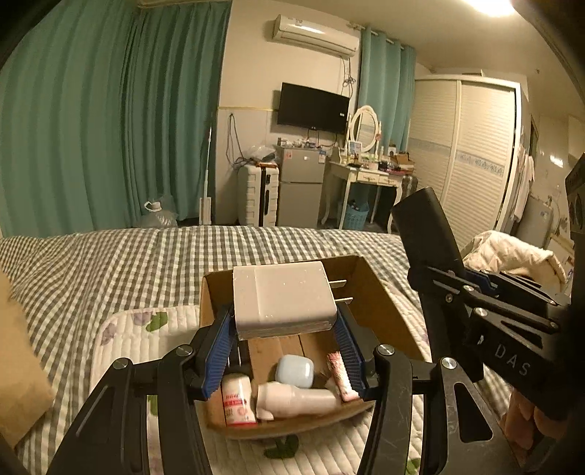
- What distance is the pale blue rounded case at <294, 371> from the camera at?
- Approx. 25.6 centimeters.
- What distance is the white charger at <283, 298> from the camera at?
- Approx. 11.0 centimeters.
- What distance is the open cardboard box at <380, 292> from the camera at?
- Approx. 26.6 centimeters.
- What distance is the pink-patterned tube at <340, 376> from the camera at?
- Approx. 23.3 centimeters.
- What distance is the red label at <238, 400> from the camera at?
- Approx. 20.8 centimeters.
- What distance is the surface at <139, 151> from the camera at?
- Approx. 165.9 centimeters.
